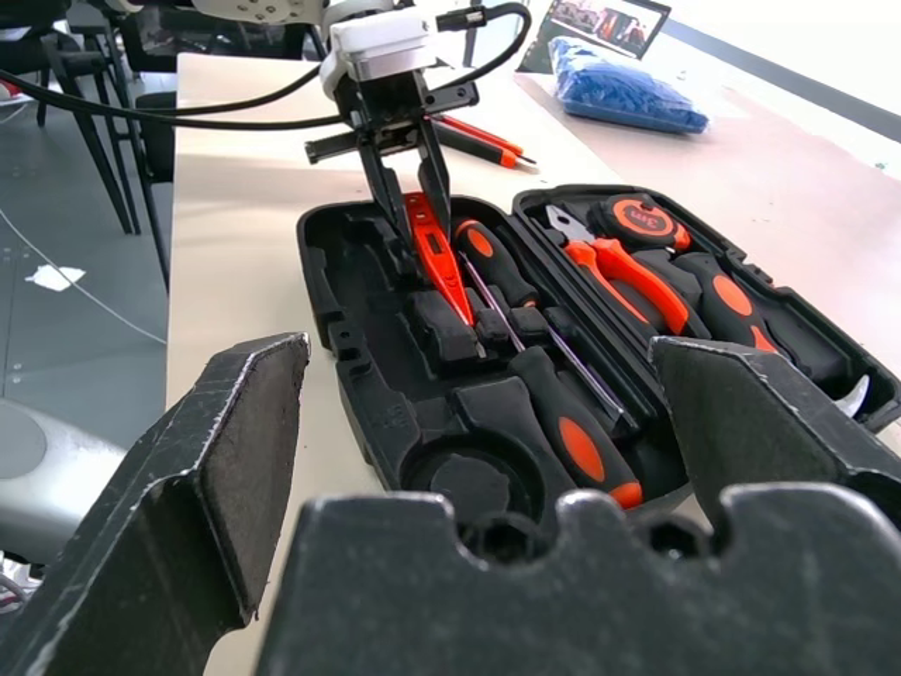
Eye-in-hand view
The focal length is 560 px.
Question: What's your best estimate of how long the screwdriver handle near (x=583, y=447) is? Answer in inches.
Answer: 3.5

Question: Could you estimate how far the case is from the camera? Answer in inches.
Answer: 10.0

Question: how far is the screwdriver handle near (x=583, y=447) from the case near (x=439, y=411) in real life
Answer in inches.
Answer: 2.5

